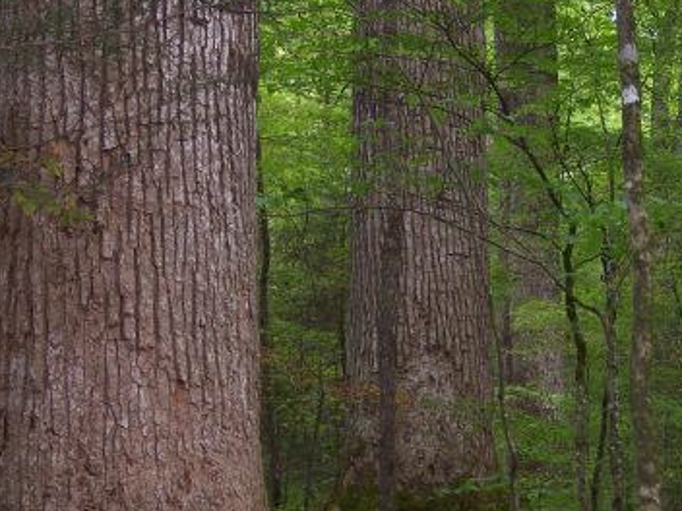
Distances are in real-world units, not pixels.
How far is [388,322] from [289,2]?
4.08 meters

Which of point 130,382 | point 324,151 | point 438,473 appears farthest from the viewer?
point 324,151

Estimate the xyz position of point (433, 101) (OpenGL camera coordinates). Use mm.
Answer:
(698, 1166, -8187)

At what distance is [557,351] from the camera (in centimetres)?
1212

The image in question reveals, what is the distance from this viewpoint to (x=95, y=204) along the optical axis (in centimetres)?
405

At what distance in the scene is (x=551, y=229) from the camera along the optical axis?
7.30 m

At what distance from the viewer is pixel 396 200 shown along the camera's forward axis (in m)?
8.29

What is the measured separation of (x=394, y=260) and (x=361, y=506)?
7.18ft

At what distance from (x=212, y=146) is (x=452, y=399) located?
16.0ft

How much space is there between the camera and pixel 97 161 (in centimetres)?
410

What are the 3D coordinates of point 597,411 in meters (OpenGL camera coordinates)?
(3.02, -1.84, -12.62)

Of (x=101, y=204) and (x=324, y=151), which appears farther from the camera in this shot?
(x=324, y=151)

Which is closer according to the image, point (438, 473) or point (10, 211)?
point (10, 211)

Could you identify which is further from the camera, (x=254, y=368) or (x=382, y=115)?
(x=382, y=115)

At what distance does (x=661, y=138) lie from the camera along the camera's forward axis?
8307mm

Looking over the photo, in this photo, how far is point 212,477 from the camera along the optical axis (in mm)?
4123

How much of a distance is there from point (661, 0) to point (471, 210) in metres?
2.92

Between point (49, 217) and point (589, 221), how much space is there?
272cm

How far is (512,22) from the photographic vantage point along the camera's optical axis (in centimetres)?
648

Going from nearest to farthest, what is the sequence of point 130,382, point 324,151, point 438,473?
point 130,382, point 438,473, point 324,151

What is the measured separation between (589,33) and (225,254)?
381 cm

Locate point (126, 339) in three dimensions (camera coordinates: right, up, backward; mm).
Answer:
(-790, -312, -4019)

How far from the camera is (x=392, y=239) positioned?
8.06 metres
